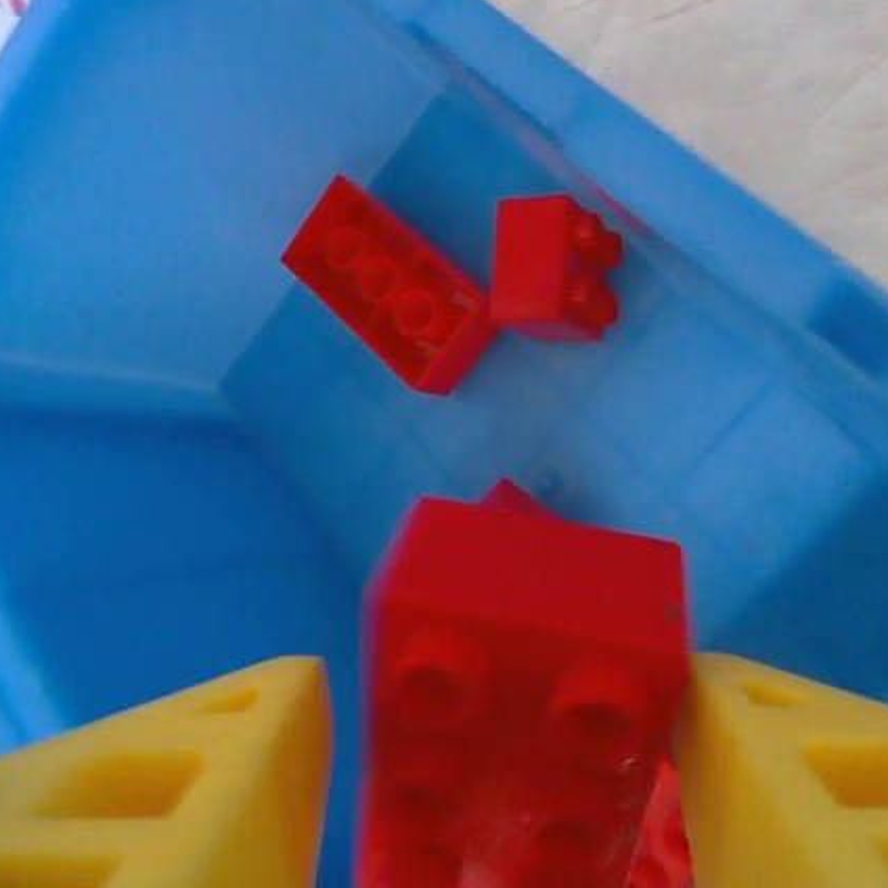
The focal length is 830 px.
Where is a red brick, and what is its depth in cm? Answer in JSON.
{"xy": [528, 702], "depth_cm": 8.8}
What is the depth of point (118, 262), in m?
0.220
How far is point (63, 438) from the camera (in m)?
0.207
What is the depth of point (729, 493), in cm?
20.6
